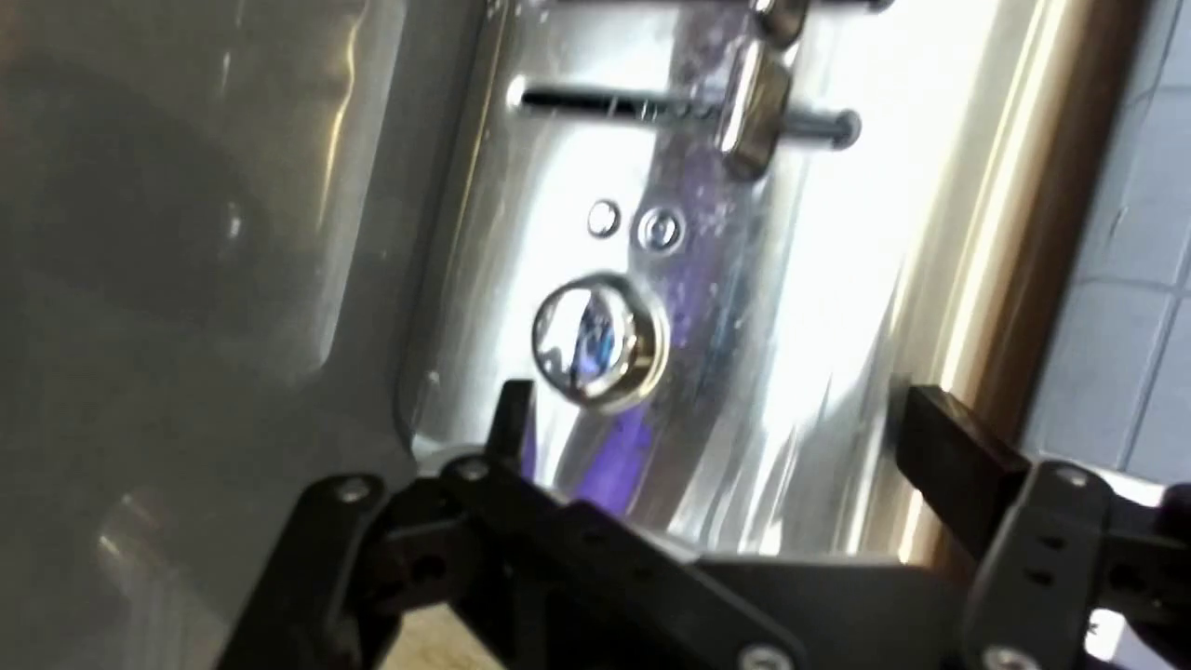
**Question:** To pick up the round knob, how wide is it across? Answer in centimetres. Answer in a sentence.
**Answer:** For the round knob, the width is 4.2cm.

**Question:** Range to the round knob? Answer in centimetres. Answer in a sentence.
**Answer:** The estimated depth of the round knob from the camera is 19.8cm.

